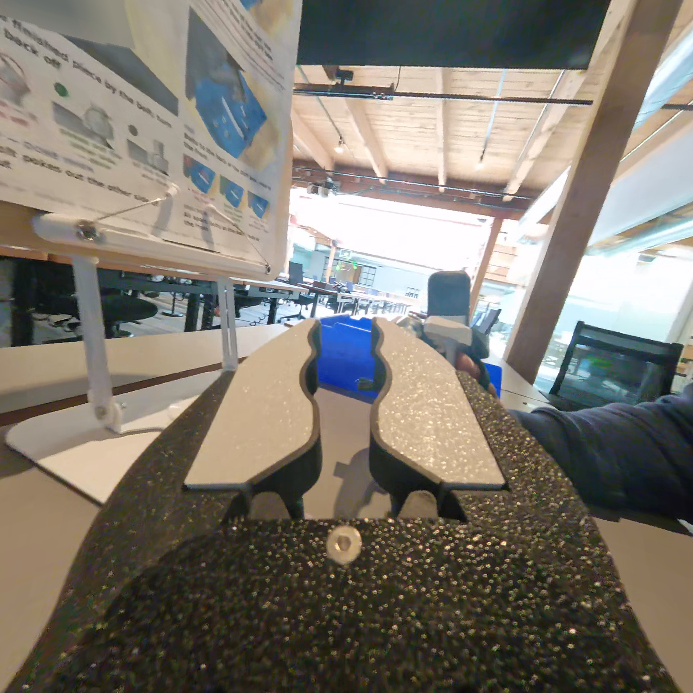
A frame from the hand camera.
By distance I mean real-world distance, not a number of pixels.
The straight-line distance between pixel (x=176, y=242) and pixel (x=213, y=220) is 2 inches.
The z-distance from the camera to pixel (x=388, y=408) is 3 inches.
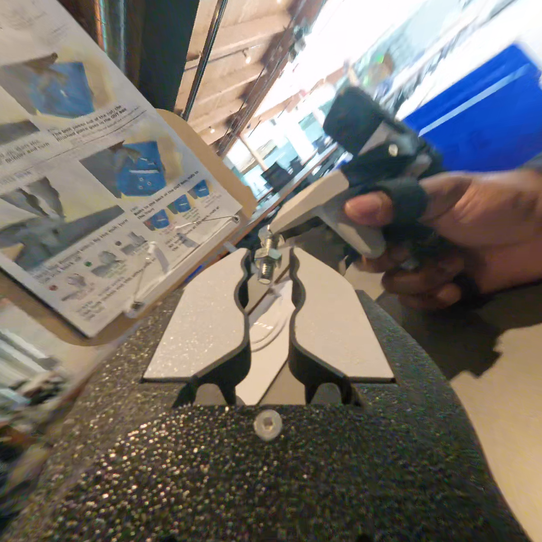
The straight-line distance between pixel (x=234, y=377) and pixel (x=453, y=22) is 257 inches.
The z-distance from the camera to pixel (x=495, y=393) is 5 inches.
